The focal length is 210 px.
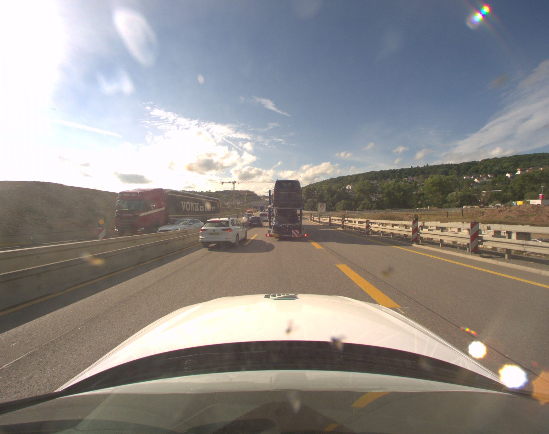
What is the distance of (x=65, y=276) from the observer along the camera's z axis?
448 cm

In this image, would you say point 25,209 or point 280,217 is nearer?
point 280,217

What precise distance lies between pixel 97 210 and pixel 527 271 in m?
32.0

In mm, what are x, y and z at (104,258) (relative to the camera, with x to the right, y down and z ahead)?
(-4519, 1108, 5356)

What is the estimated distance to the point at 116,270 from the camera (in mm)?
5778

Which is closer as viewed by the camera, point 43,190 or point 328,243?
point 328,243

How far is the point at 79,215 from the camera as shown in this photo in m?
20.2

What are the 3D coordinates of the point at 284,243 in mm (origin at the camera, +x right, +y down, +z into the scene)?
(352, 1501, 11267)

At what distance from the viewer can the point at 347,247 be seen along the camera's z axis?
9.77 meters

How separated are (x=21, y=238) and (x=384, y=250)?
19.1 m

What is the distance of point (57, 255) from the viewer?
5540mm

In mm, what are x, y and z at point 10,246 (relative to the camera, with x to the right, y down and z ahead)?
(-14310, 1620, 10977)

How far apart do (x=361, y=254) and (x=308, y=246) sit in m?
2.79

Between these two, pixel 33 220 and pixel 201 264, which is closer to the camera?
pixel 201 264

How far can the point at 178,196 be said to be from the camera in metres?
20.0

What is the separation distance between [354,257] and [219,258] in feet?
16.0

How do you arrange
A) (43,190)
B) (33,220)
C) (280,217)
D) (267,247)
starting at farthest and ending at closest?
(43,190), (33,220), (280,217), (267,247)

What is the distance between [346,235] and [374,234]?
2578 mm

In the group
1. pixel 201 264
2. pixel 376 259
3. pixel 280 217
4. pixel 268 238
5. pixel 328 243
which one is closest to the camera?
pixel 201 264

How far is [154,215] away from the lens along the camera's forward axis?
54.5 feet

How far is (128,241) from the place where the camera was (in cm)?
782

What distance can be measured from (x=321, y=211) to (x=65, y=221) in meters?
31.7

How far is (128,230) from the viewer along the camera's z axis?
16.3 m
